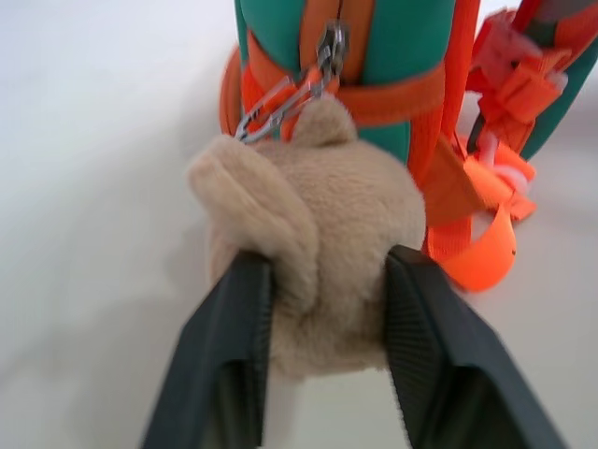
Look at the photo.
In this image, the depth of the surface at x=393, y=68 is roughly 11 centimetres.
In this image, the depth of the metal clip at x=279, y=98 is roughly 11 centimetres.
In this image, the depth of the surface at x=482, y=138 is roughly 21 centimetres.
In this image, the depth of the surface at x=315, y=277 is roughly 8 centimetres.
